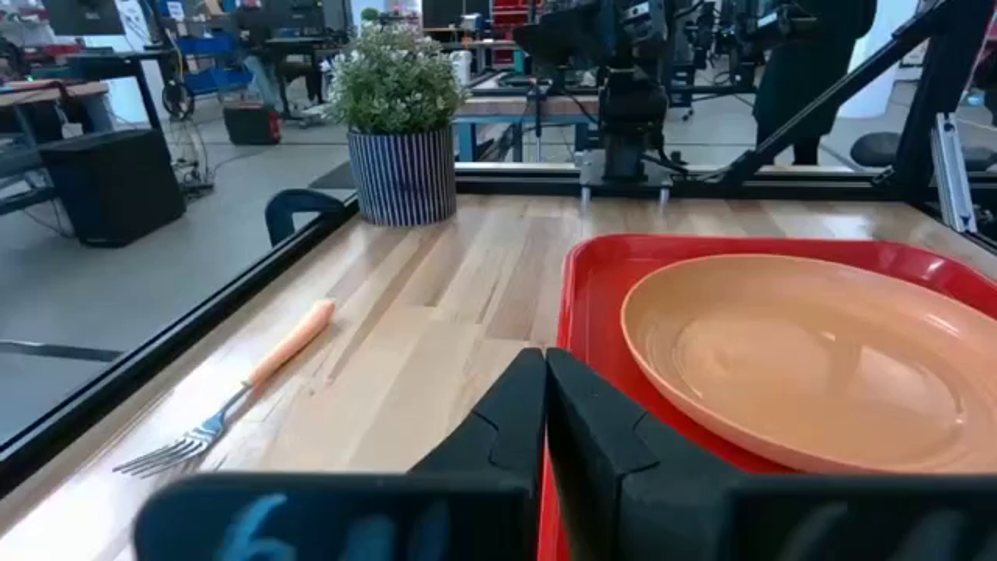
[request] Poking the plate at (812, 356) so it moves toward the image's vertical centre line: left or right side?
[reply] Right
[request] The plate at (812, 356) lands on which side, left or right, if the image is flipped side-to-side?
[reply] Left
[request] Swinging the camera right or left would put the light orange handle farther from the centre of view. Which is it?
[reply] Right
